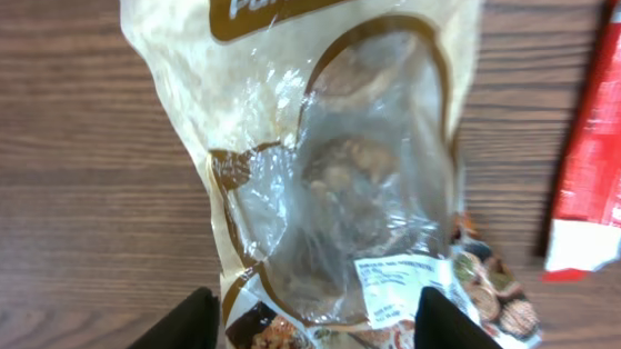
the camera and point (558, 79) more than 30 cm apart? No
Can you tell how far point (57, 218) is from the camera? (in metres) About 0.202 m from the camera.
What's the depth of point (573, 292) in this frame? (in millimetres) Estimated at 183 mm.
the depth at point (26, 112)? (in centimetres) Roughly 18.4 cm from the viewpoint.
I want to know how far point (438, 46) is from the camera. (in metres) Roughly 0.145 m from the viewpoint.
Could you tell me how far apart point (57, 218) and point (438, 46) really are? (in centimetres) About 21.6 cm.
